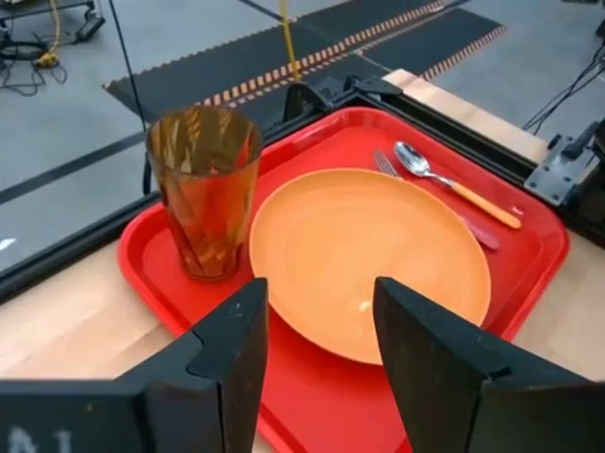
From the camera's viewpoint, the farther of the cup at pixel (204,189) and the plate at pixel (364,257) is the plate.
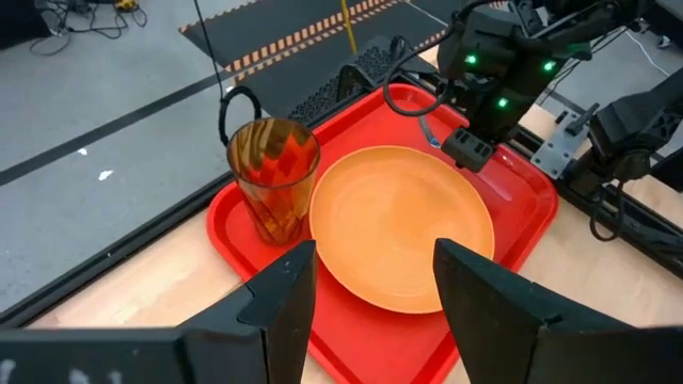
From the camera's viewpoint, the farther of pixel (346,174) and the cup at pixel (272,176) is pixel (346,174).
